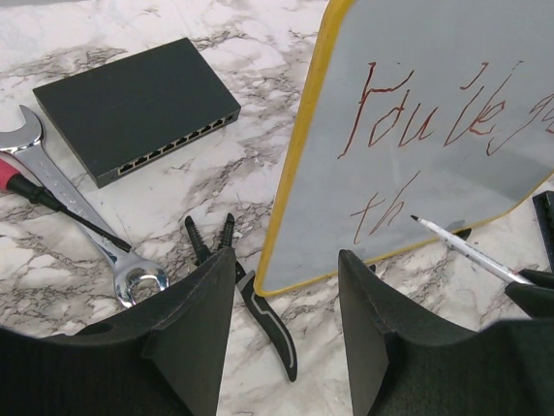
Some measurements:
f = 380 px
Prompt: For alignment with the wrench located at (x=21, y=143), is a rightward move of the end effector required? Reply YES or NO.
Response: NO

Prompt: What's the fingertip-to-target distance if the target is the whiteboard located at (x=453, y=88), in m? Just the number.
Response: 0.140

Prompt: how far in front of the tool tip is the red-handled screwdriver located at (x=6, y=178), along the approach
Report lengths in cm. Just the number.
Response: 13.3

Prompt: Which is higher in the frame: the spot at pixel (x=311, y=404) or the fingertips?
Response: the fingertips

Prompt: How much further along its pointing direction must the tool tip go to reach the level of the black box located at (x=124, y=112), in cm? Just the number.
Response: 21.5

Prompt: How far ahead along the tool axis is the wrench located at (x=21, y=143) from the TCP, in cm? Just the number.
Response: 17.4

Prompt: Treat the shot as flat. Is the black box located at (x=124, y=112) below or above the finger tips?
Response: above

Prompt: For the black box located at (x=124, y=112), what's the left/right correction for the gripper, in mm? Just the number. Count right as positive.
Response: -160

